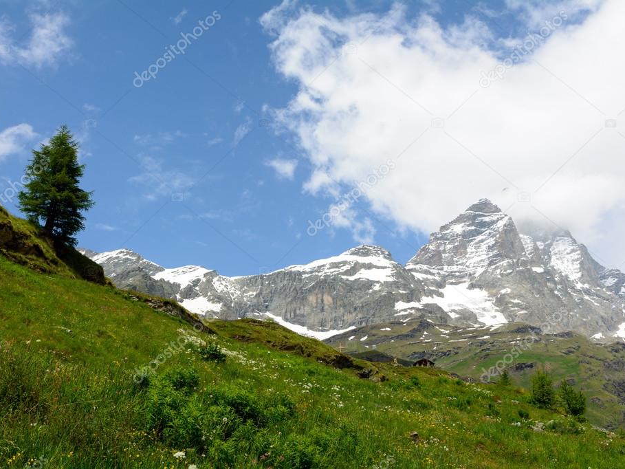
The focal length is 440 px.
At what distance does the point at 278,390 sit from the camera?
1617 centimetres

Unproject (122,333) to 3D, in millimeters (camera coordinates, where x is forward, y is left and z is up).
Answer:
(20918, 9009, -4692)

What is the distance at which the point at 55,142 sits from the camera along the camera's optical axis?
1642 inches

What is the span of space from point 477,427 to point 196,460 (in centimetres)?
1202

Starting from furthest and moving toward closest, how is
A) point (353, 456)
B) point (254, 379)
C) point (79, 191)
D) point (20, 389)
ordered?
point (79, 191), point (254, 379), point (353, 456), point (20, 389)

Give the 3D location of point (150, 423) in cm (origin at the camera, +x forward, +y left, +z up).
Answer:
(744, 273, -320)

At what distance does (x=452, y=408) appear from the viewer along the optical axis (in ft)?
63.6

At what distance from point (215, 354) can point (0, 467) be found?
55.4 feet

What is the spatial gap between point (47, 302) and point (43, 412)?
16.7m

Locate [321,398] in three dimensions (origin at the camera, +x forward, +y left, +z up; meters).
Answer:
(15.86, -0.32, -5.92)

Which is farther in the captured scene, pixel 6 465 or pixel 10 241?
pixel 10 241

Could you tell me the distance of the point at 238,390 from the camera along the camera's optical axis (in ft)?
30.8

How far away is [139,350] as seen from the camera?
19007mm

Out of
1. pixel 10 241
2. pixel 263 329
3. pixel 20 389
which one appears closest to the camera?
pixel 20 389

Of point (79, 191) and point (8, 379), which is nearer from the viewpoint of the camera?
point (8, 379)

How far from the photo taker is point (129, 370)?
35.3 ft

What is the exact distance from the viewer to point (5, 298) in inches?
740

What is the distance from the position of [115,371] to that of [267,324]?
49.0m

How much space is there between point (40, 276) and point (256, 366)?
15.9m

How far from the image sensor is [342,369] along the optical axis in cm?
3924

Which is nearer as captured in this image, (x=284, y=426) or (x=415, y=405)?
(x=284, y=426)

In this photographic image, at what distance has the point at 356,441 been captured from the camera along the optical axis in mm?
9714

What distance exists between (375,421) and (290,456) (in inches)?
272
